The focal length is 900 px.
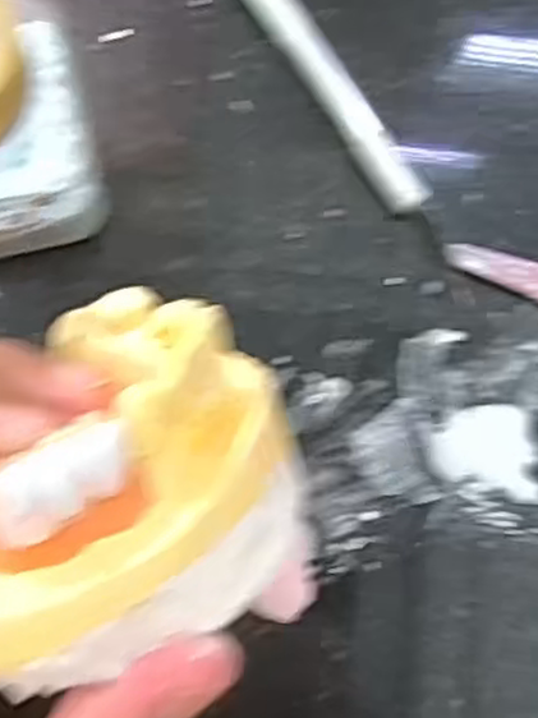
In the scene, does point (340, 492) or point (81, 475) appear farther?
point (340, 492)

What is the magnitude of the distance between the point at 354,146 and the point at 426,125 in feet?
0.067

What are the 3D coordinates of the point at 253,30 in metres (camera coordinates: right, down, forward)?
(-0.004, -0.081, 0.219)

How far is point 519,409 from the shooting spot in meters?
0.218

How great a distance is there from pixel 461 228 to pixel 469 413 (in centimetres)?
4.5

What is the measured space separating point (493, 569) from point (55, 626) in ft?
0.406

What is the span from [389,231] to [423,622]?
9.2 centimetres

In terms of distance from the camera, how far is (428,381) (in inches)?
8.51

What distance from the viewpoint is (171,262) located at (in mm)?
213

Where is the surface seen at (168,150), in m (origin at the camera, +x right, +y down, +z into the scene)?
(-0.024, -0.051, 0.216)

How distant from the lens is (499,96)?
0.224 m

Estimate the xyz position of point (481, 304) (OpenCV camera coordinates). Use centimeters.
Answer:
(5.1, -1.3, 21.9)

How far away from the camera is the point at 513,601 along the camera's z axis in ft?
0.703

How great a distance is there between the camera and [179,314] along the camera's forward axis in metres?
0.132

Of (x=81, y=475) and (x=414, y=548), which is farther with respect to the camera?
(x=414, y=548)

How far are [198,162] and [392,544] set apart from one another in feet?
0.333

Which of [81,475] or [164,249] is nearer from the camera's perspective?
[81,475]

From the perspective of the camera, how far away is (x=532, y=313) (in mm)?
220

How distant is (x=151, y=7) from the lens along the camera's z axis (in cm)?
21.8

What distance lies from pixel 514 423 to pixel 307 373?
50 millimetres

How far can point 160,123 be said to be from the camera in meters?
0.216
